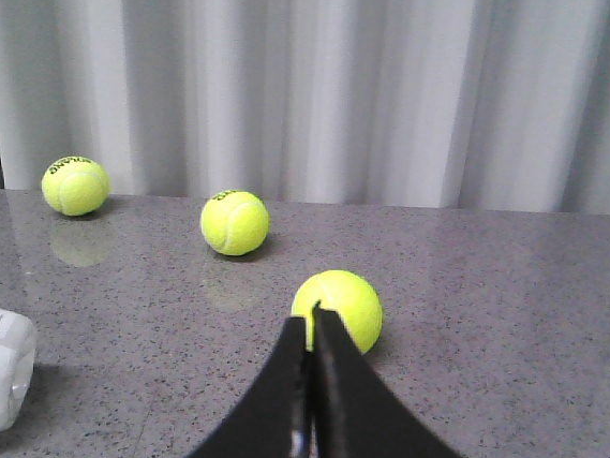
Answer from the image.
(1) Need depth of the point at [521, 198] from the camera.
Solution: Roughly 70.9 cm from the viewpoint.
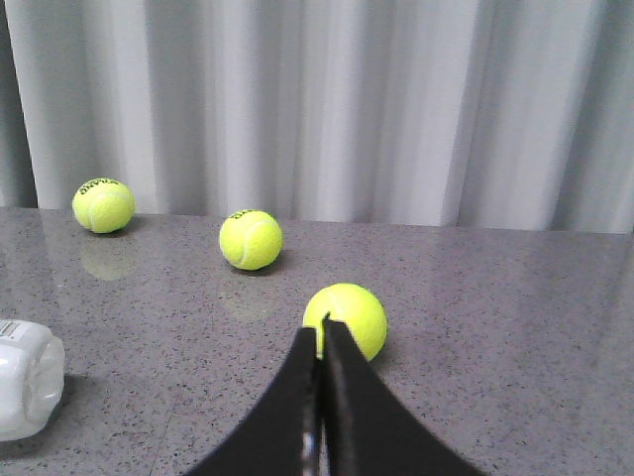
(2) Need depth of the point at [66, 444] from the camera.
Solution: Roughly 31.6 cm from the viewpoint.
